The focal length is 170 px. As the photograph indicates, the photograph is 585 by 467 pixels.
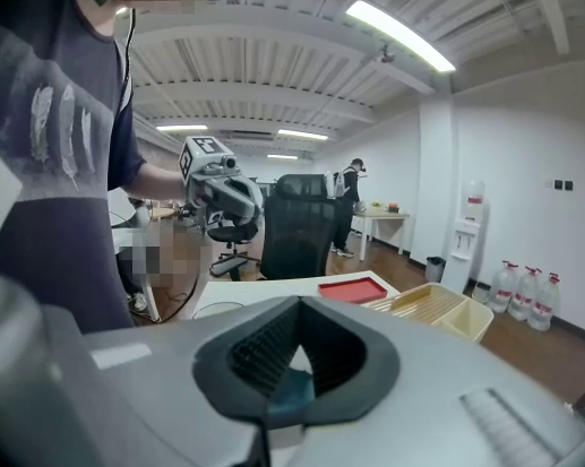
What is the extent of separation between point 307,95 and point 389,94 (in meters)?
1.56

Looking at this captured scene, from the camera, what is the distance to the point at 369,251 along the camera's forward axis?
9.521 feet

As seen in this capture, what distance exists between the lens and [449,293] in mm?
260

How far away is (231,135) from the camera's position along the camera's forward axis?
14.082 feet

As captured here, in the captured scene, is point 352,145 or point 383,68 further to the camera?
point 352,145

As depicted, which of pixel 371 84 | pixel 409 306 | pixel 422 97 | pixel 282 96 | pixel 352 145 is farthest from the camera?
pixel 352 145

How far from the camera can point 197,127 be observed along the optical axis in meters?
3.25

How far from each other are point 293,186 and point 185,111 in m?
4.28

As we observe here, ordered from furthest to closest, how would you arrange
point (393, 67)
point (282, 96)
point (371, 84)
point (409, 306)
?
1. point (282, 96)
2. point (371, 84)
3. point (393, 67)
4. point (409, 306)

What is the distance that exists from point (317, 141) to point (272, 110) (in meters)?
1.88

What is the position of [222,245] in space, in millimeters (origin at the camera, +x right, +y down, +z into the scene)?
(-1260, 238, 2971)

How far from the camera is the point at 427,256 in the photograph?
2025 millimetres

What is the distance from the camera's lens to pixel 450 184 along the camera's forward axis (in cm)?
158.1

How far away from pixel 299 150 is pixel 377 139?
2.56 m

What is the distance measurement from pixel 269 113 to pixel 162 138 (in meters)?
3.15

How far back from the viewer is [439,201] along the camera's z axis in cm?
177.2

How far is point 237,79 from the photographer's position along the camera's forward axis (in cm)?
222.5

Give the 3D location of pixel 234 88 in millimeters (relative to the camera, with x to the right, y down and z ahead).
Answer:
(-1073, -2539, 2327)

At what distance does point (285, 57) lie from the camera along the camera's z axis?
1663 mm

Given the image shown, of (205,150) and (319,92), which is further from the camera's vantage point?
(319,92)

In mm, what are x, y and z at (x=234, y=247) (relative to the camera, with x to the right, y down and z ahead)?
(-791, 193, 2293)

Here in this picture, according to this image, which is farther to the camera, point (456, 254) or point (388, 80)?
point (388, 80)

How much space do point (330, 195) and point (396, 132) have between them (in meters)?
2.71
